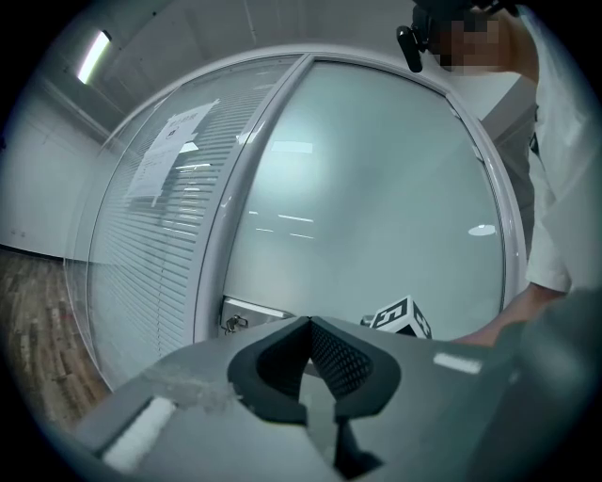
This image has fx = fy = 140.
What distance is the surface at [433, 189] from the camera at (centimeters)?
Around 67.5 centimeters
